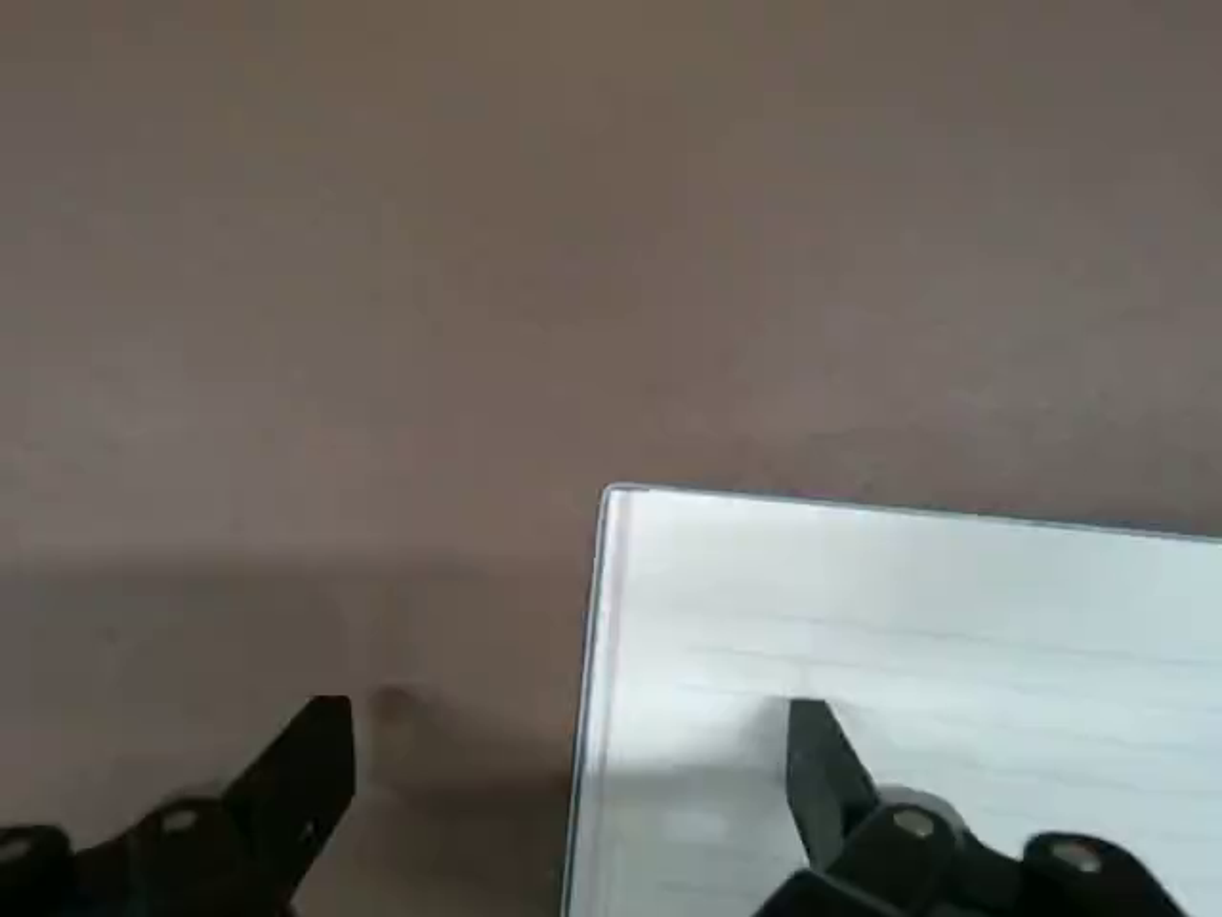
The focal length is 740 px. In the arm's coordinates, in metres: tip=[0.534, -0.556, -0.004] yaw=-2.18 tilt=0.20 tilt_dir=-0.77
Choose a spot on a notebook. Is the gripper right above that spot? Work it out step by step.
Notebook: at (1016, 669)
Going straight down, the gripper lands at: (575, 709)
Error right in the image ≈ 0.088 m
Error up in the image ≈ 0.010 m
Image right, in the arm's axes = (cos(yaw), sin(yaw)) = (cos(-2.18), sin(-2.18)) = (-0.572, -0.820)
Image up, in the arm's axes = (-sin(yaw), cos(yaw)) = (0.820, -0.572)
Move = error right · image right + error up · image up = 0.088 · (-0.572, -0.820) + 0.010 · (0.820, -0.572) = (-0.042, -0.078) m
New position = tip + move = (0.534, -0.556) + (-0.042, -0.078) = (0.492, -0.634) m
Length of the move = √((-0.042)² + (-0.078)²) = 0.089 m
Lined up (within 0.02 m)? 0.089 ≥ 0.02, so no
